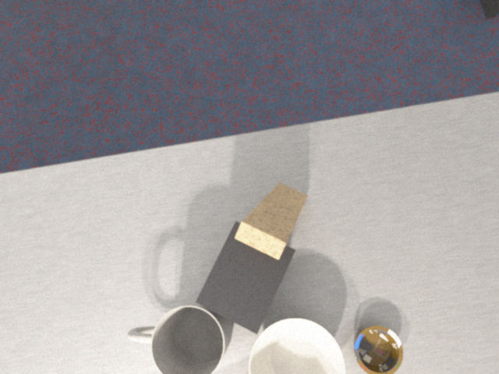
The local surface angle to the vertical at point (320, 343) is 29°.
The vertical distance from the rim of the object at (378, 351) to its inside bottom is 2.2 cm.
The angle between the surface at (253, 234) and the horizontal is 26°.
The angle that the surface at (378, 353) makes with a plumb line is 90°.
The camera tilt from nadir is 14°.
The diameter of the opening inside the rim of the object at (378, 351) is 4.9 cm.
